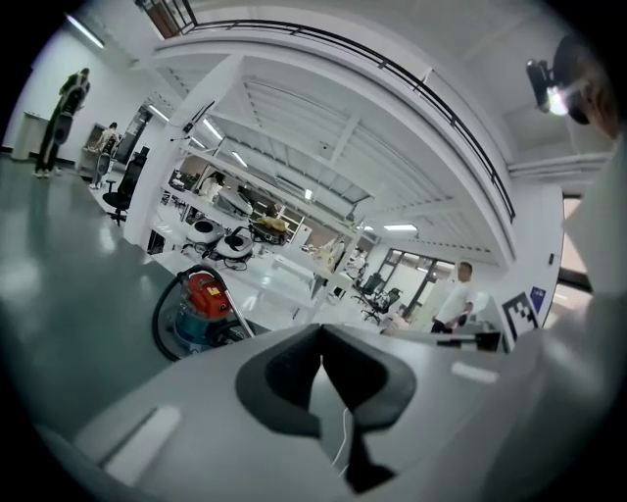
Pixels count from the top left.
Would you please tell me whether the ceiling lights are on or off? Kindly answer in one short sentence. The ceiling lights are on.
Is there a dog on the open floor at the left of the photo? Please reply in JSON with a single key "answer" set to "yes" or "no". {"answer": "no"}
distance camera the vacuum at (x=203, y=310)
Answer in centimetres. 63 centimeters
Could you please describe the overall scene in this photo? This is a wide fisheye view of a bright, white-walled workspace with a railed upper level, a smooth greenish-grey floor, and several people, chairs and pieces of equipment. A red vacuum-like machine with a dark hose stands on the floor near the middle. A pair of black gripper fingers is in the foreground, and part of a person's face beside a bright light shows at the upper right.
